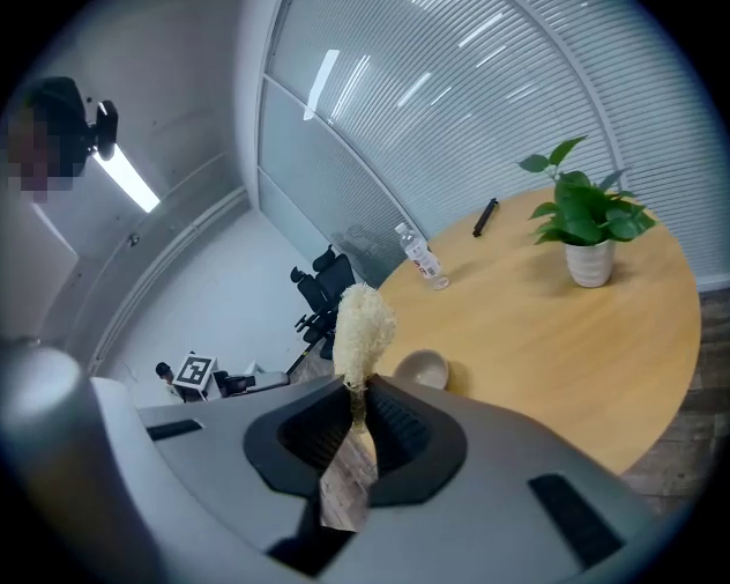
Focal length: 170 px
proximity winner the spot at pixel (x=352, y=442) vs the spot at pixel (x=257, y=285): The spot at pixel (x=352, y=442).
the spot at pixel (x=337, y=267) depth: 1.62 meters.
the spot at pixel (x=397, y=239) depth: 1.30 meters.
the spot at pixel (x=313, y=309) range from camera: 2.41 meters.
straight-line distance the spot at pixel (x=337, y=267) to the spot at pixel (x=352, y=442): 1.47 meters.
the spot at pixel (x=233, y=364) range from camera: 2.34 meters.
